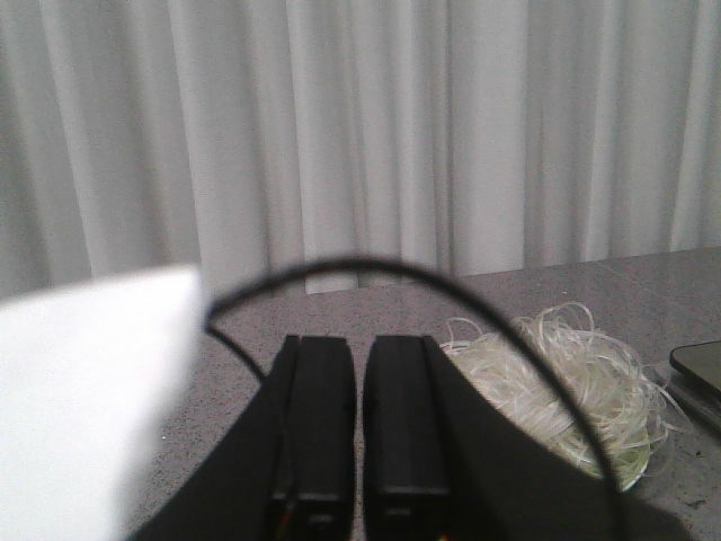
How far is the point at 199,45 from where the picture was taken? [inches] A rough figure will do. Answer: 25
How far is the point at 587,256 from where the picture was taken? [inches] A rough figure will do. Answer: 31
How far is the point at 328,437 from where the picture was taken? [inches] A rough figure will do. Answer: 3
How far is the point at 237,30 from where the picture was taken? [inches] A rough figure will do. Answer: 26
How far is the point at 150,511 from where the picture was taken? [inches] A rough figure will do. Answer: 15
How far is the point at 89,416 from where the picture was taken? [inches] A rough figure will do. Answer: 8
